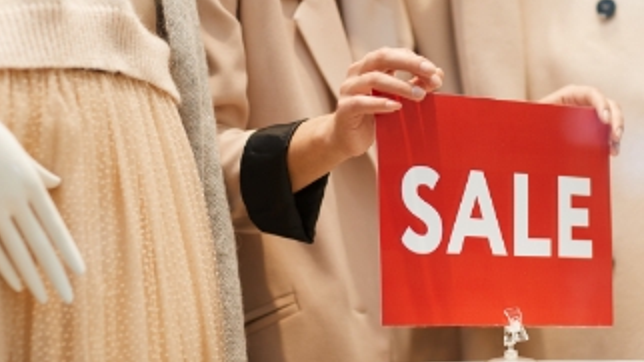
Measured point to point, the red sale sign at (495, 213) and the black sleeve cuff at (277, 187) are 0.21 m apart.
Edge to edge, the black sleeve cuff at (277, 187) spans 0.08 m.
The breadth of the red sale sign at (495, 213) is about 0.22 m.
